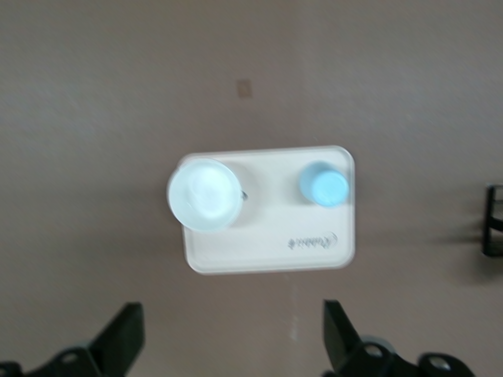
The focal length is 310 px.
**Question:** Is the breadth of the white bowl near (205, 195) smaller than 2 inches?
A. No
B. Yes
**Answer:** A

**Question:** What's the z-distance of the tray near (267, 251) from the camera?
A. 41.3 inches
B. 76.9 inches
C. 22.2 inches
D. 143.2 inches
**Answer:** C

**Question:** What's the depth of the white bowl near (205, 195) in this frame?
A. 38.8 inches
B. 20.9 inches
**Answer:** B

